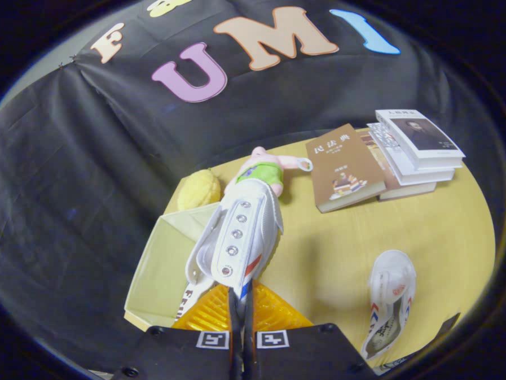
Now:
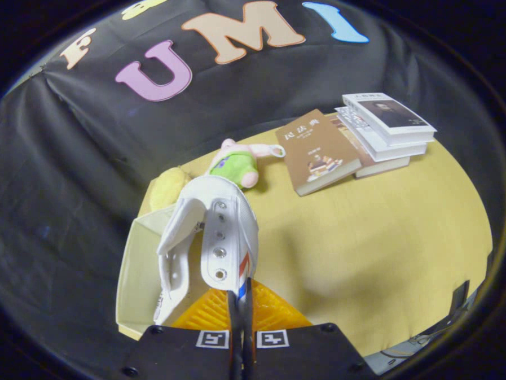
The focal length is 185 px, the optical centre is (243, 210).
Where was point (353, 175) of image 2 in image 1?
[377, 197]
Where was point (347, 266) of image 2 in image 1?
[353, 286]
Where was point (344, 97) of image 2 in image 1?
[377, 112]
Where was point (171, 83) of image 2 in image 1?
[206, 86]
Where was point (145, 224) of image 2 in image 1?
[170, 222]
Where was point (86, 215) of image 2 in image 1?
[114, 205]
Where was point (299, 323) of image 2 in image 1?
on the gripper
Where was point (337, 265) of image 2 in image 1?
[344, 283]
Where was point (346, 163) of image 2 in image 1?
[370, 184]
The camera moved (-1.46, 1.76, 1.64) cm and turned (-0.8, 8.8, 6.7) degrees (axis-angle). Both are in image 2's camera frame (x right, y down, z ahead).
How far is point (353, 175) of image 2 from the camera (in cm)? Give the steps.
Match in image 1: (377, 197)
Lens distortion: too large to triangulate
Estimated depth ≈ 37.4 cm
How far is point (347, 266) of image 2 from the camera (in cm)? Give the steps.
Match in image 1: (353, 286)
Lens distortion: too large to triangulate
Estimated depth ≈ 29.4 cm
